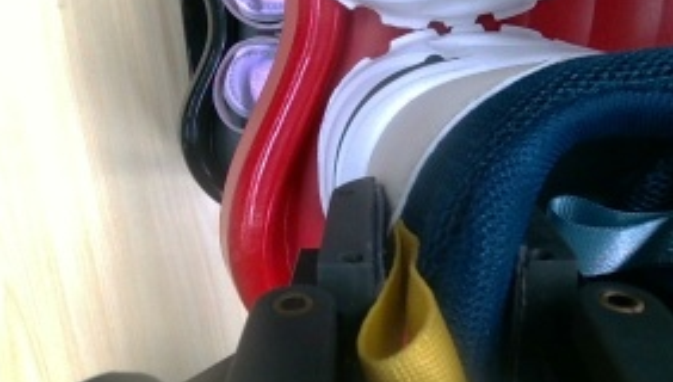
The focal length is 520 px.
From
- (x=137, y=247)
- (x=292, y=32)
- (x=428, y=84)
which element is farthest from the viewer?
(x=137, y=247)

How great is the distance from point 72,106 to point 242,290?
1.067 ft

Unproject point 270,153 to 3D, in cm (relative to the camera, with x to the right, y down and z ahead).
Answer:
(-2.0, -1.2, 16.6)

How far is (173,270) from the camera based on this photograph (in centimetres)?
48.5

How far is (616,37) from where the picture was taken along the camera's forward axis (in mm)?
147

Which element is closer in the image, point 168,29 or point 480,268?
point 480,268

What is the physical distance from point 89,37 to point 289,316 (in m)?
0.416

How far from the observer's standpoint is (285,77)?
0.533 ft

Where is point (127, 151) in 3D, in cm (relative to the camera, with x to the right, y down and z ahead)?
(-17.3, -3.3, 44.8)

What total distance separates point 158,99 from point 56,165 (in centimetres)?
9.6

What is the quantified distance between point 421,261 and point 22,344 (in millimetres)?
485

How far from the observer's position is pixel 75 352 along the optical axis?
1.561ft

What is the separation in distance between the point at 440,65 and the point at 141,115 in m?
0.359

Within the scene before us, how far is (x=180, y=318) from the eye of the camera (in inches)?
19.63

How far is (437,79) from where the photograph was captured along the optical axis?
137mm

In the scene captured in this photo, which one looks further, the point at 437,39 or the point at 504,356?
the point at 437,39

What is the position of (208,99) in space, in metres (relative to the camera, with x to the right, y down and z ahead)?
(-0.082, -0.060, 0.346)

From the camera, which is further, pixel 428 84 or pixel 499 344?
pixel 428 84

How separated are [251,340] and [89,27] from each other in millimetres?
419

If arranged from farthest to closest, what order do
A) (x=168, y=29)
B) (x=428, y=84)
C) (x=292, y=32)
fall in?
(x=168, y=29), (x=292, y=32), (x=428, y=84)

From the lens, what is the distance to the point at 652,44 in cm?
14.6

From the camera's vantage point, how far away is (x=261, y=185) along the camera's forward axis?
167 millimetres

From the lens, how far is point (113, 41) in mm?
424
